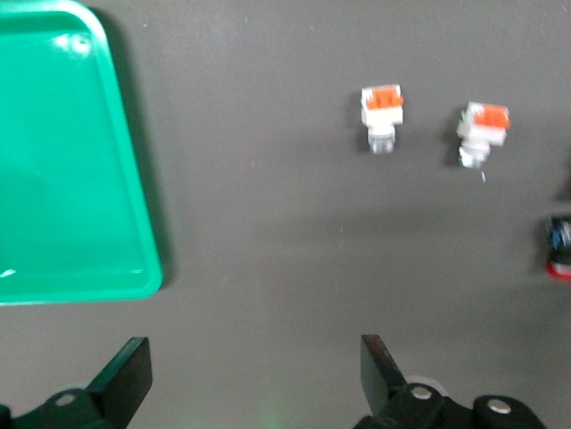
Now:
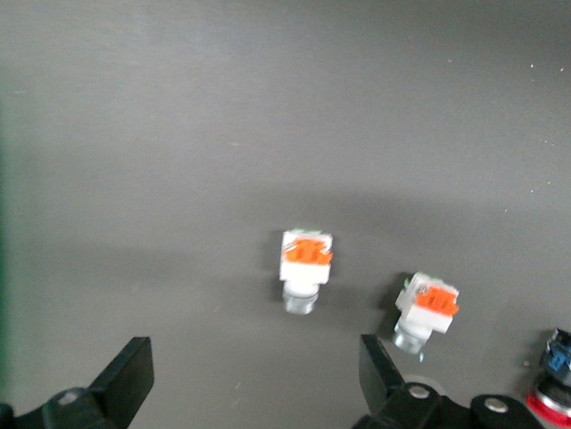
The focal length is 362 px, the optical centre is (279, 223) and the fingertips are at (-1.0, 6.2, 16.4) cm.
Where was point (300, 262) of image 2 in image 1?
[378, 108]
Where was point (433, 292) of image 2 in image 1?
[487, 112]
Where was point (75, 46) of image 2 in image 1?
out of view
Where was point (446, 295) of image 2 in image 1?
[498, 112]
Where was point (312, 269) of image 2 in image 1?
[390, 112]
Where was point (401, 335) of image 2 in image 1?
[465, 155]
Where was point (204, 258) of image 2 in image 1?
[301, 127]
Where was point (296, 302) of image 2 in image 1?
[379, 144]
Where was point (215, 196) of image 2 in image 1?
[302, 75]
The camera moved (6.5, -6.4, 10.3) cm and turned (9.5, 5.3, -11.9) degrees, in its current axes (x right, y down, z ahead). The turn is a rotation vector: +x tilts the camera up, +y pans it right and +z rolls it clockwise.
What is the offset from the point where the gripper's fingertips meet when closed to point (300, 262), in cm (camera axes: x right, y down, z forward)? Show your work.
Match in image 1: (378, 108)
Lens distortion: small
With the camera's turn undone = (378, 108) rotated by (-9.5, -5.3, 11.9) degrees = (355, 191)
Shift in y = 191 - 262 = -71 px
Pixels from centre = 191 - 223 = -32 px
Depth = (focal length × move down - pixels from centre × move ahead) / shift = (362 × (-6.4) - (-32) × 10.3) / (-71) = (-2316.8 - (-329.6)) / (-71) = -1987.2 / (-71) = 28.0 cm
Right of the camera = (x - centre x) × depth / focal length = (300 - 279) × 28.0 / 362 = 1.6 cm
Down from the camera = (y - centre y) × depth / focal length = (262 - 223) × 28.0 / 362 = 3.0 cm
From the fingertips = (right, down, depth) - fingertips = (1.6, 3.0, 28.0) - (-1.0, 6.2, 16.4) = (2.6, -3.2, 11.6) cm
Between the fingers? no
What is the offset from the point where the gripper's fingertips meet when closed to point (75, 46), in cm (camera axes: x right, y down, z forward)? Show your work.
Match in image 1: out of view, so can't triangulate
Depth by eye ≈ 26.4 cm
Right of the camera ≈ -15.1 cm
Down from the camera ≈ -13.1 cm
From the fingertips = (right, down, depth) - fingertips = (-15.1, -13.1, 26.4) - (-1.0, 6.2, 16.4) = (-14.1, -19.3, 10.0) cm
Between the fingers? no
